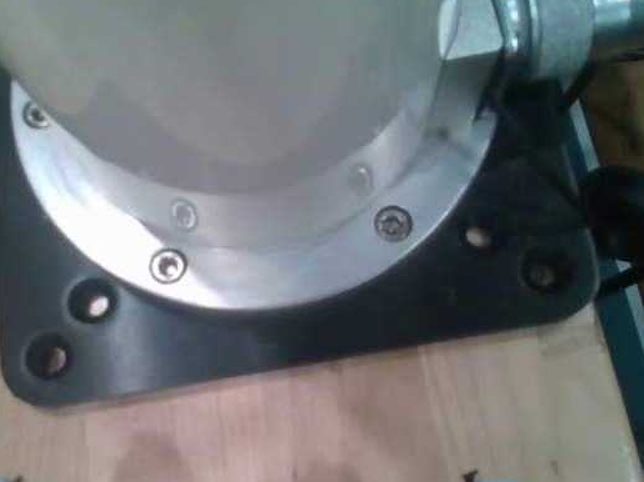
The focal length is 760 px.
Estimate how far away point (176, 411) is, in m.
0.189
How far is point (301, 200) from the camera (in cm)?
16.6
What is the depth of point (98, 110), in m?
0.123
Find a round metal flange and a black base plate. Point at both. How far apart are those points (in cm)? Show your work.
Round metal flange: pixel (166, 254), depth ≈ 18.2 cm
Black base plate: pixel (453, 291), depth ≈ 18.6 cm
Offset across the image ≈ 7.0 cm
Depth offset = 18.6 - 18.2 = 0.4 cm
Total distance = √(offset across the image² + depth offset²) = √(7.0² + 0.4²) = 7.0 cm
